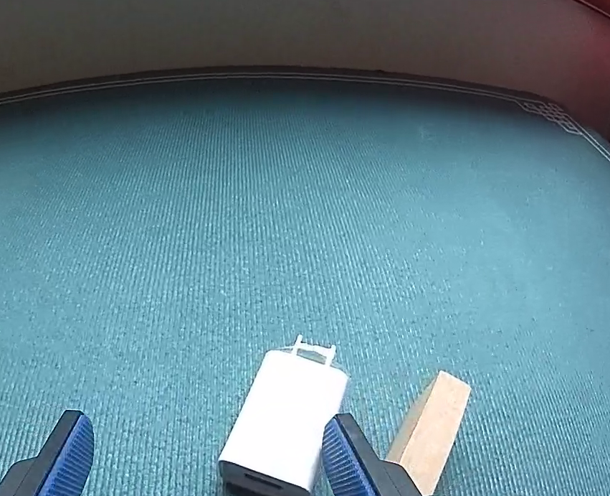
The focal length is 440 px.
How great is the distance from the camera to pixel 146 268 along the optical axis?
193 millimetres

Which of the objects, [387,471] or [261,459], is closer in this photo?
[387,471]

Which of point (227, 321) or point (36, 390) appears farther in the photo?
point (227, 321)

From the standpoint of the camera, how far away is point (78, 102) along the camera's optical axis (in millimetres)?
332

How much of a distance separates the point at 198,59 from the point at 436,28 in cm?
25.1

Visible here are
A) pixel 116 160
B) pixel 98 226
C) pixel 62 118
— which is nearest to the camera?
pixel 98 226

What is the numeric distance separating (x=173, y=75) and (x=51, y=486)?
0.388 metres

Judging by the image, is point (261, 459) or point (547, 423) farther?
point (547, 423)

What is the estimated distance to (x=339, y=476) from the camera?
0.101 meters

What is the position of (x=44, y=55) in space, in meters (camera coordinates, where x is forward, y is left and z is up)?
(0.347, 0.240, 0.199)

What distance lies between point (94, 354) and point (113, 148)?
17.0cm

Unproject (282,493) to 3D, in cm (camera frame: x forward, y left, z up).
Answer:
(11.6, 0.4, -7.1)

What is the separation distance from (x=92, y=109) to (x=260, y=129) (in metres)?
0.144

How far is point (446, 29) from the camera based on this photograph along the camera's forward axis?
41.9 centimetres

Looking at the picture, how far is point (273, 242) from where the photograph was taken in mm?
216

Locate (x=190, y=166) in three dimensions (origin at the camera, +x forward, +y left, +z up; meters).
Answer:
(0.261, 0.069, 0.051)

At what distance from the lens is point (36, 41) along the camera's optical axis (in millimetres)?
335

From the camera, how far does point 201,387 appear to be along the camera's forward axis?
151 mm

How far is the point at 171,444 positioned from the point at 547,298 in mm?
200

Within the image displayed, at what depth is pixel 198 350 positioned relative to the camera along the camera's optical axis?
0.163 m

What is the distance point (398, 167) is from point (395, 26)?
21.4cm

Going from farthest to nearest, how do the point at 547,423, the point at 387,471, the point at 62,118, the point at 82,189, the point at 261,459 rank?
1. the point at 62,118
2. the point at 82,189
3. the point at 547,423
4. the point at 261,459
5. the point at 387,471

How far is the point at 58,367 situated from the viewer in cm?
14.6
